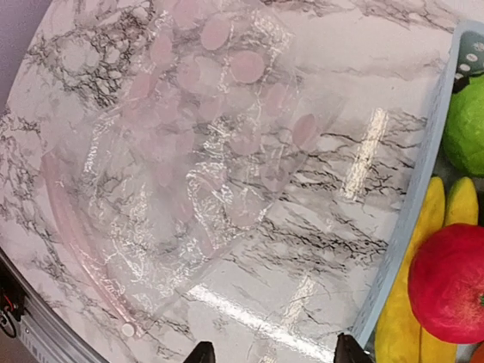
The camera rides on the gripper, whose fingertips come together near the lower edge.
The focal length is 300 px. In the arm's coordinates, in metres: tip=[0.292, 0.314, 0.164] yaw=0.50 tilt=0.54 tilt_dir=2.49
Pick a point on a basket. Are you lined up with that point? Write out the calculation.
Basket: pixel (480, 47)
Going straight down, the gripper lands at: (313, 270)
Gap right in the picture ≈ 0.133 m
Gap up in the picture ≈ 0.162 m
Picture right, in the arm's axes = (cos(yaw), sin(yaw)) = (cos(0.50), sin(0.50)) = (0.878, 0.479)
Picture up, in the arm's axes = (-sin(yaw), cos(yaw)) = (-0.479, 0.878)
Move = gap right · picture right + gap up · picture up = 0.133 · (0.878, 0.479) + 0.162 · (-0.479, 0.878) = (0.039, 0.206) m
Target = tip + move = (0.292, 0.314) + (0.039, 0.206) = (0.331, 0.520) m
Length of the move = √(0.039² + 0.206²) = 0.210 m
Lined up (within 0.02 m)? 0.210 ≥ 0.02, so no
